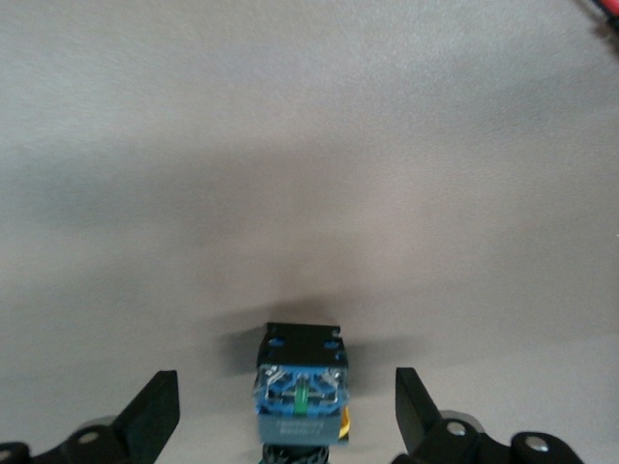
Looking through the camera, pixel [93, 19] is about 4.8 inches away.
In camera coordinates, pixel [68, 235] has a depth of 5.7 inches.
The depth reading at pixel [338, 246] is 6.0 inches.
